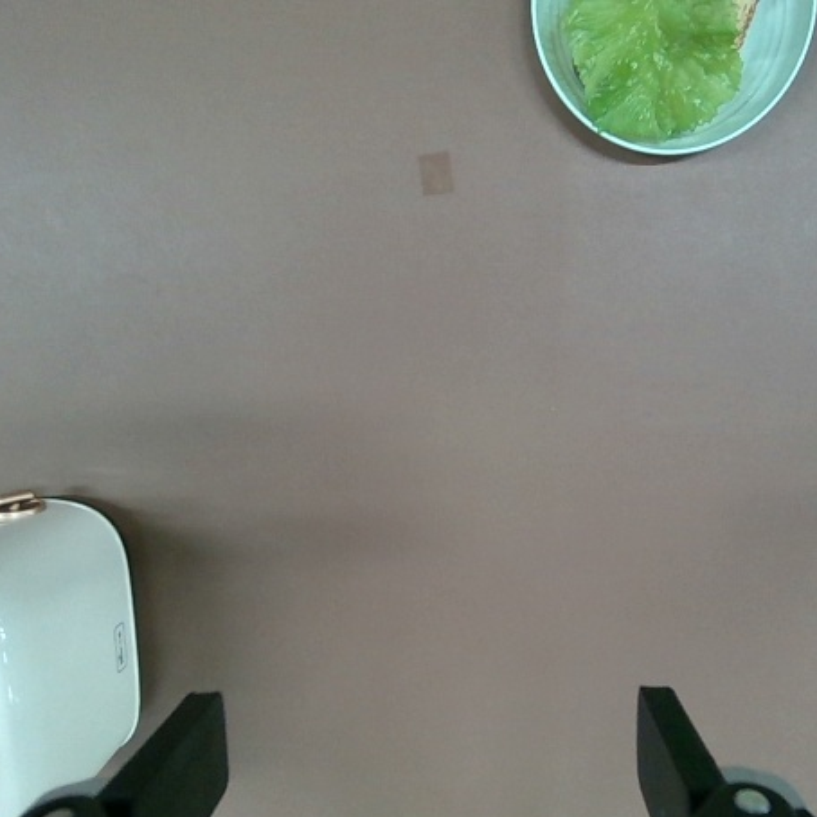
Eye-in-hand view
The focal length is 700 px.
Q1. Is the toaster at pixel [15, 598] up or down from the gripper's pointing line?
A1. down

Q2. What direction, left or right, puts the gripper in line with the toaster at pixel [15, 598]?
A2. left

